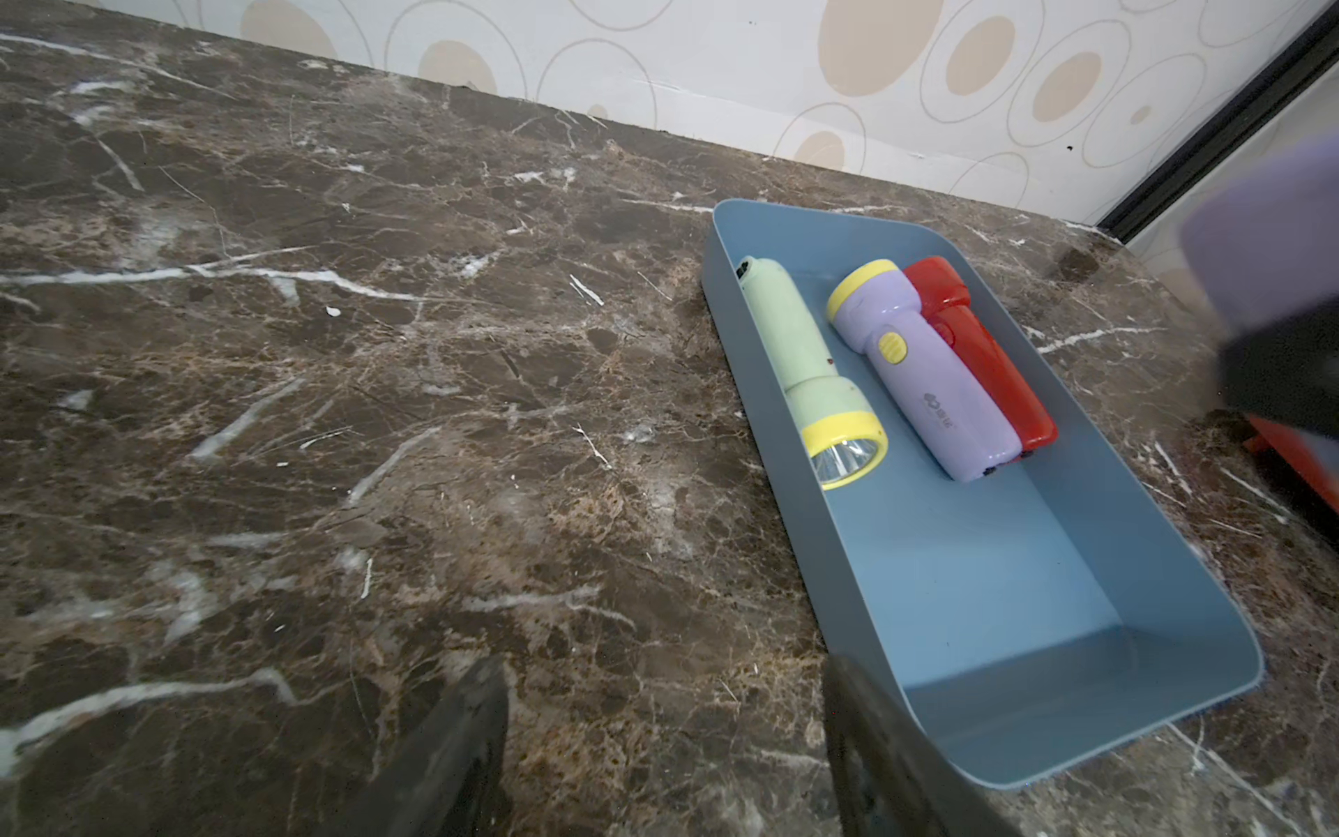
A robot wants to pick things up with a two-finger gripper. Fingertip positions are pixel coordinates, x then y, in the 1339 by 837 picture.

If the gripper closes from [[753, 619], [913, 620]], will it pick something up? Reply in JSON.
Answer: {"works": false, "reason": "off_balance"}

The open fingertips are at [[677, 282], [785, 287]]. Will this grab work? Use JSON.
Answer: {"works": false, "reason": "off_balance"}

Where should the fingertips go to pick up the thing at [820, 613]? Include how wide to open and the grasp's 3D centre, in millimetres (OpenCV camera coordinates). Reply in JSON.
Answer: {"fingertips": [[748, 486], [883, 476]], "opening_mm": 73, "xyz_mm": [70, 27, 212]}

